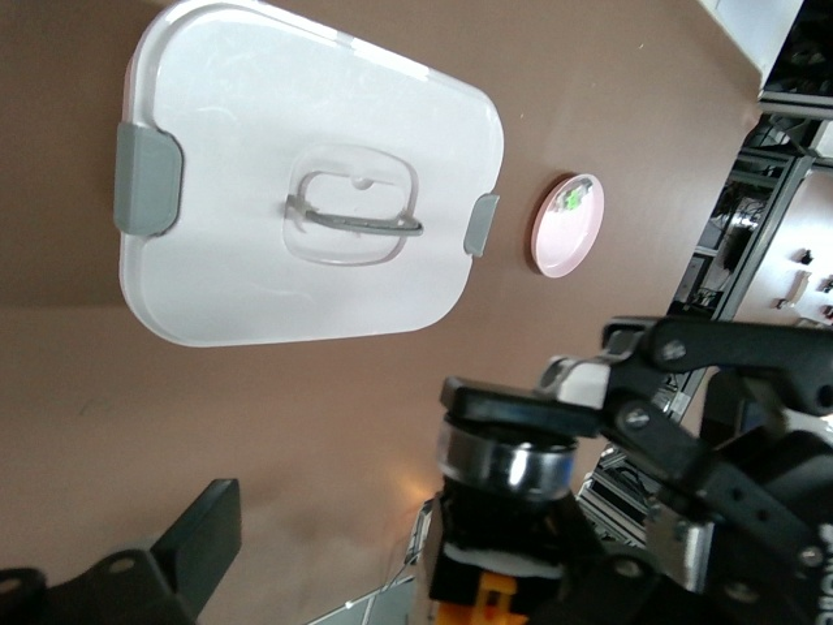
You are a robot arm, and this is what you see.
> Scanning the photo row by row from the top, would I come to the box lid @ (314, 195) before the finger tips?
yes
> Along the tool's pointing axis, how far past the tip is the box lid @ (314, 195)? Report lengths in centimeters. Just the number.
23.3
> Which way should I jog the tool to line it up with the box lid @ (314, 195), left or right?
left
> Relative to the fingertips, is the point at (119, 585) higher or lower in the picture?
lower
